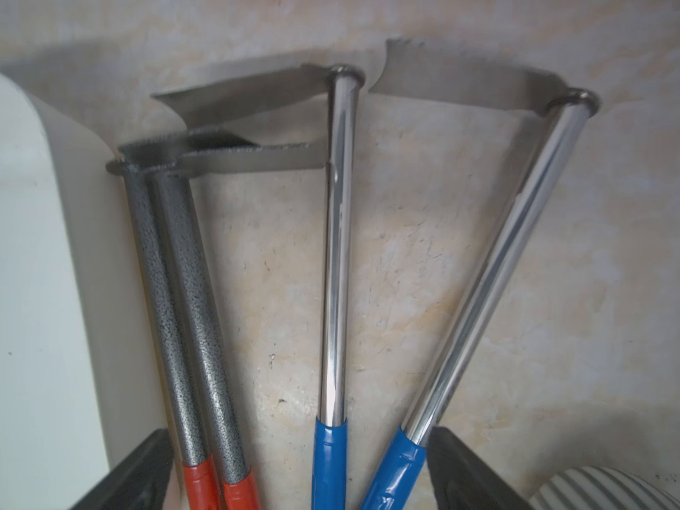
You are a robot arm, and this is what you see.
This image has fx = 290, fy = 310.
After a horizontal mirror of the image, is the blade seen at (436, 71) found to the right or left of the speckled rough-coated shaft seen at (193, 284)?
a: right
b: left
b
If the frame were rotated by two half-turns, where would the speckled rough-coated shaft sit relative to the blade, left or right?
a: right
b: left
b
